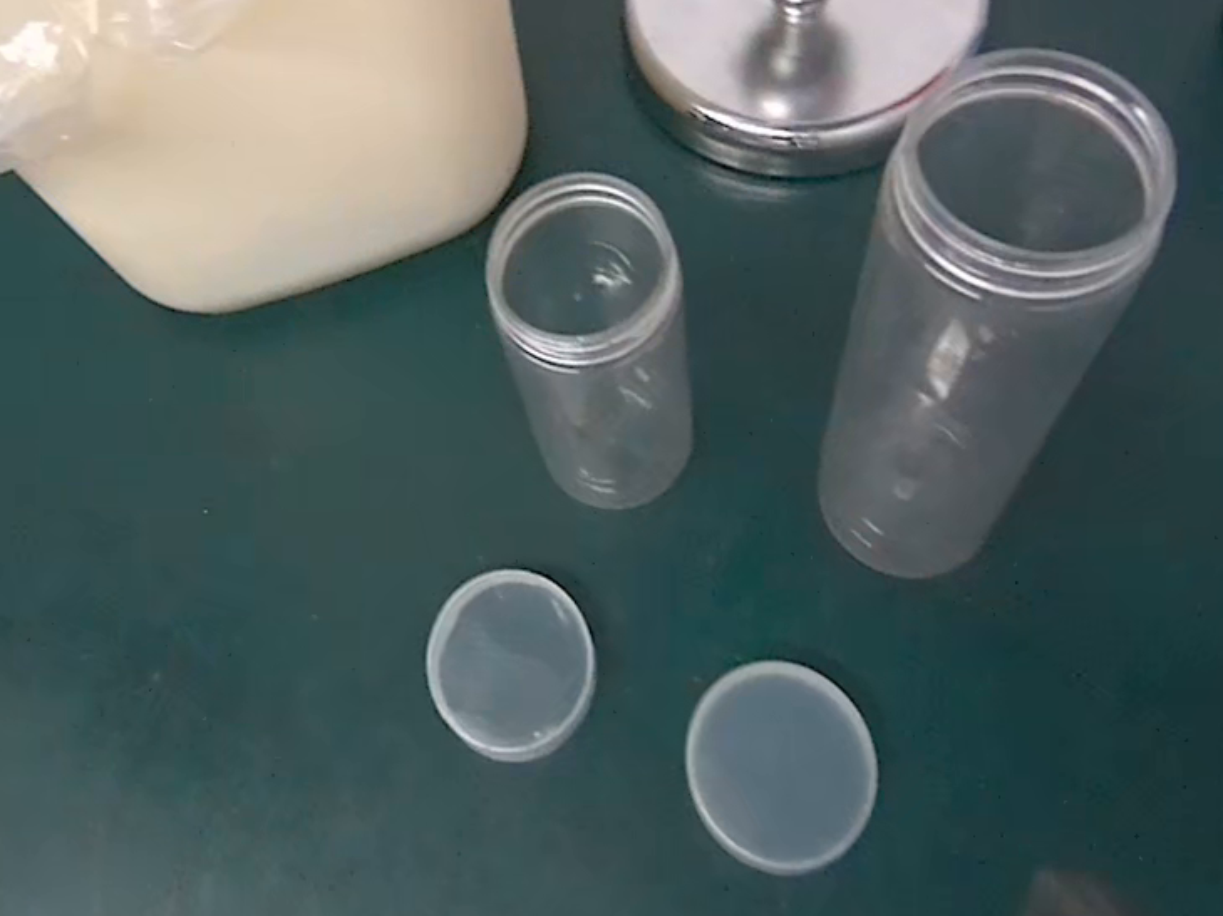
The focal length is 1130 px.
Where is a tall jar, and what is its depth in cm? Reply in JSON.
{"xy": [1069, 205], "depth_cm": 25.3}
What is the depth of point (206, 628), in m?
0.409
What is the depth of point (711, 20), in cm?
46.6
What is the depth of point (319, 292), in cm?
47.0
